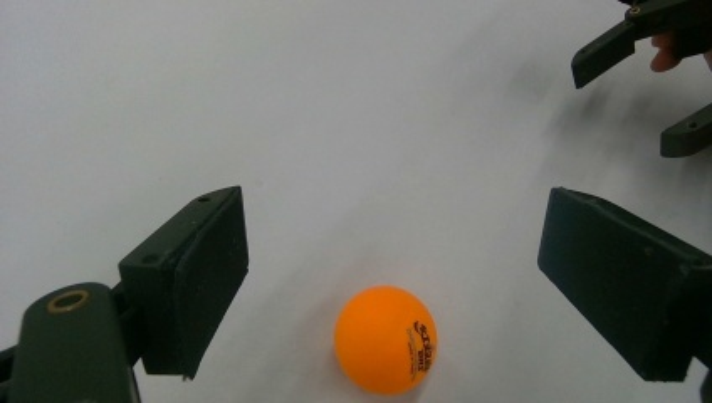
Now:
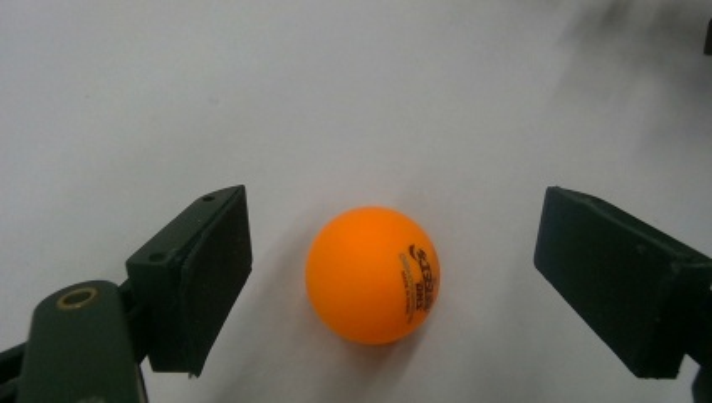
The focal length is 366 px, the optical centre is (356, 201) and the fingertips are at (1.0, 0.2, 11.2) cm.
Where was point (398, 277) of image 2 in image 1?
[405, 346]
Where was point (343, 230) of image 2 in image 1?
[363, 306]
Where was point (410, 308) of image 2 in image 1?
[413, 369]
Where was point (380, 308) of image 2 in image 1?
[388, 365]
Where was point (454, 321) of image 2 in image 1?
[449, 376]
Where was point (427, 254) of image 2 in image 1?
[427, 327]
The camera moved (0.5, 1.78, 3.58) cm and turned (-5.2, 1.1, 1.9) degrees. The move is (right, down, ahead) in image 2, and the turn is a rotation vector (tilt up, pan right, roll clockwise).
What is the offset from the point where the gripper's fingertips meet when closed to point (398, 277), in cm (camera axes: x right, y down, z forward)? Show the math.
Same point in image 1: (405, 346)
Lens distortion: small
Without the rotation = (405, 346) rotated by (5.2, -1.1, -1.9) degrees = (401, 307)
Disparity in y = 307 - 277 = 30 px
Pixels from centre = 307 - 201 = 106 px
Depth = (focal length * move down - pixels from centre * move ahead) / disparity = (366 * 1.78 - 106 * 3.58) / 30 = (651.48 - 379.48) / 30 = 272 / 30 = 9.1 cm
Right of the camera = (x - centre x) * depth / focal length = (398 - 356) * 9.1 / 366 = 1.0 cm
Down from the camera = (y - centre y) * depth / focal length = (277 - 201) * 9.1 / 366 = 1.9 cm
From the fingertips = (right, down, depth) - fingertips = (1.0, 1.9, 9.1) - (1.0, 0.2, 11.2) = (0.0, 1.7, -2.1) cm
Is that point where the fingertips would close? maybe
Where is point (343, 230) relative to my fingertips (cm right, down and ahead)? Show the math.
Same point in image 1: (363, 306)
Lens distortion: small
Without the rotation = (363, 306) rotated by (5.2, -1.1, -1.9) degrees = (359, 271)
Disparity in y = 271 - 230 = 41 px
Pixels from centre = 271 - 201 = 70 px
Depth = (focal length * move down - pixels from centre * move ahead) / disparity = (366 * 1.78 - 70 * 3.58) / 41 = (651.48 - 250.6) / 41 = 400.88 / 41 = 9.8 cm
Right of the camera = (x - centre x) * depth / focal length = (343 - 356) * 9.8 / 366 = -0.3 cm
Down from the camera = (y - centre y) * depth / focal length = (230 - 201) * 9.8 / 366 = 0.8 cm
From the fingertips = (right, down, depth) - fingertips = (-0.3, 0.8, 9.8) - (1.0, 0.2, 11.2) = (-1.3, 0.6, -1.4) cm
Is that point where the fingertips would close? yes
